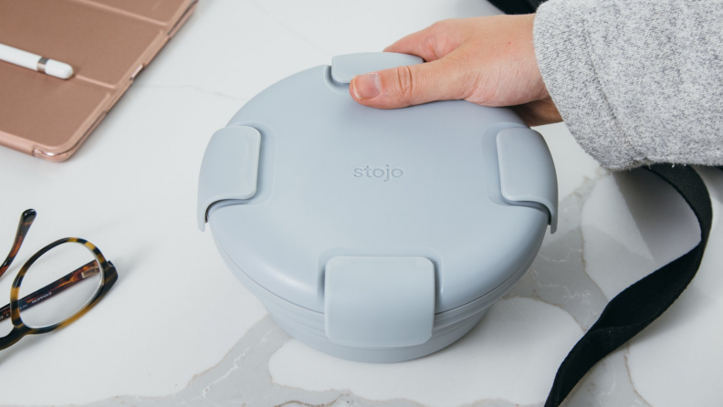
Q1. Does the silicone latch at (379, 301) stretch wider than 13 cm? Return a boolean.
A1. false

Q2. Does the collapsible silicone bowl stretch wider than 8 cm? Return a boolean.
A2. true

